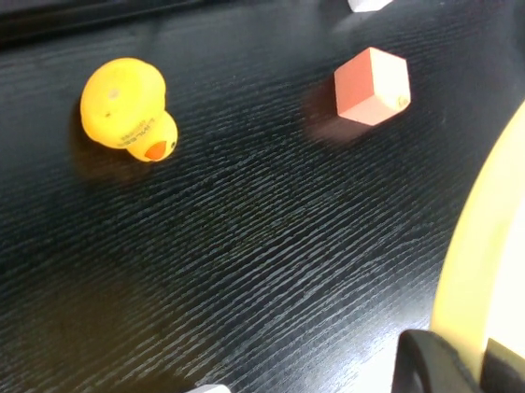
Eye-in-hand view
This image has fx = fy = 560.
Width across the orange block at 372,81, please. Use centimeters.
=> 5.6
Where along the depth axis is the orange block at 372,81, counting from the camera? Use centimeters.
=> 41.8
